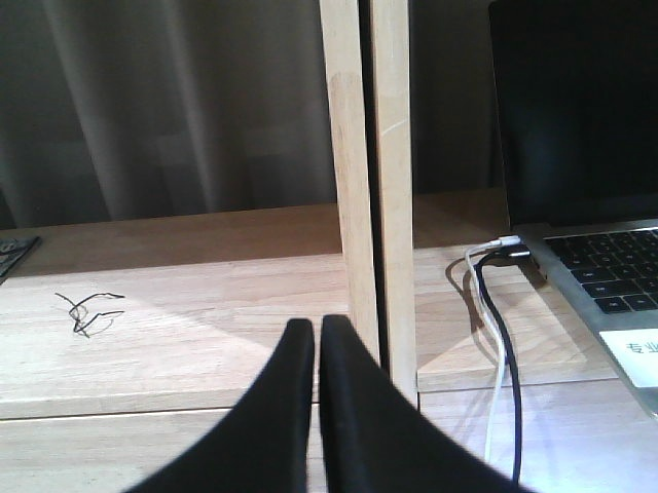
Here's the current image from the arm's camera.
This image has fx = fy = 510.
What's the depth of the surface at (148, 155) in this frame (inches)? 26.5
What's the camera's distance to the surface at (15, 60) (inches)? 24.8
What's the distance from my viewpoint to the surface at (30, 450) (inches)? 14.8
